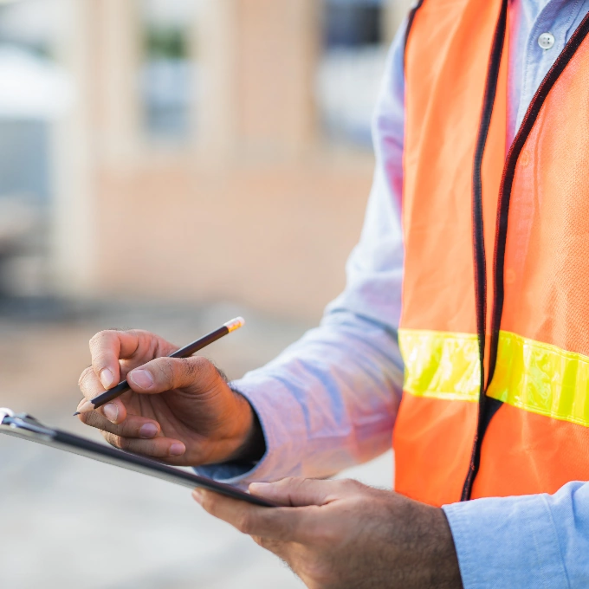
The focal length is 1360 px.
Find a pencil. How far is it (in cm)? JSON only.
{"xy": [176, 353], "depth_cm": 111.9}
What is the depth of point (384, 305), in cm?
124.4
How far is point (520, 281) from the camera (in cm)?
106.8
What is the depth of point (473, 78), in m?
1.128
